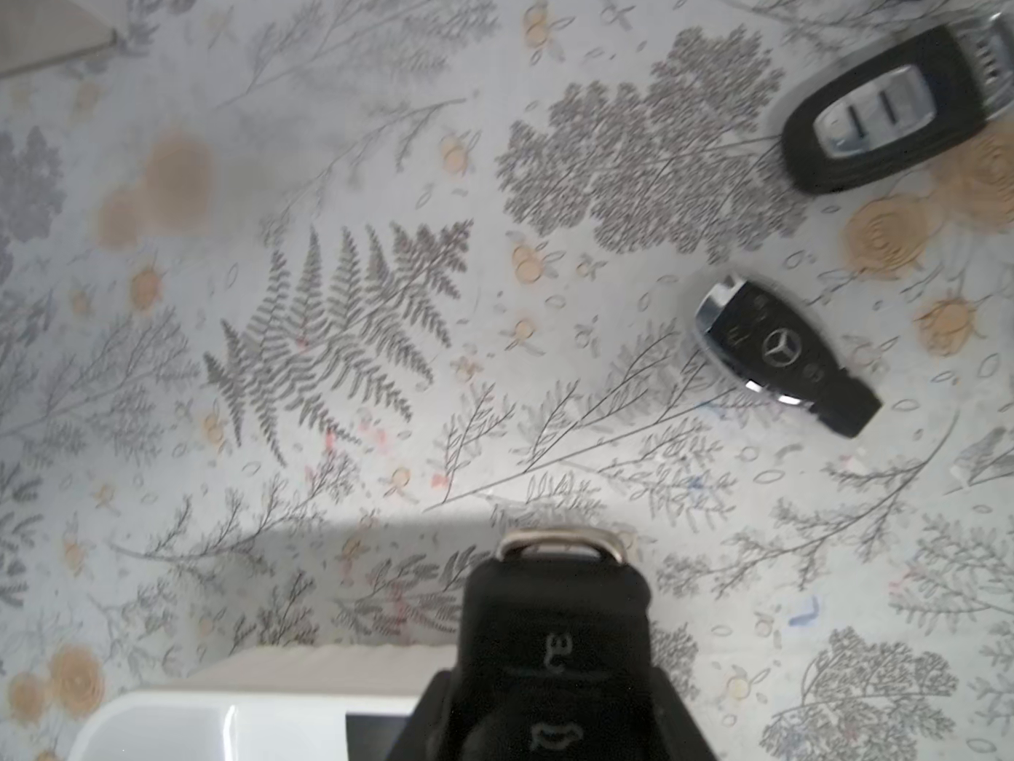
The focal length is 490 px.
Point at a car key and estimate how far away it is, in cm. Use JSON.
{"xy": [761, 338], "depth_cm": 18.6}
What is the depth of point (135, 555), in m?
0.27
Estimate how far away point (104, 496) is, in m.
0.27
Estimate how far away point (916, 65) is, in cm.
17.5
